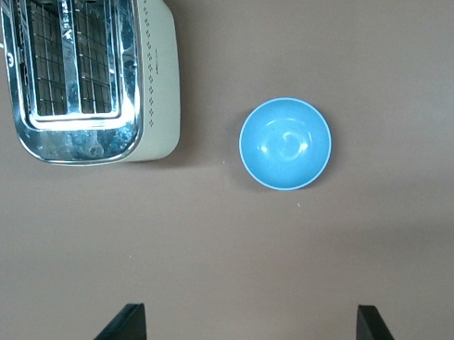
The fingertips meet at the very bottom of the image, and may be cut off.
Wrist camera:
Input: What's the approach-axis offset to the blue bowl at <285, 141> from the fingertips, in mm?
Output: 405 mm
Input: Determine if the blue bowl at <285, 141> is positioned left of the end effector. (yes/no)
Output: no
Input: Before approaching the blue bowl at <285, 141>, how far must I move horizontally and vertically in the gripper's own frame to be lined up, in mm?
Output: 29 mm right / 105 mm up
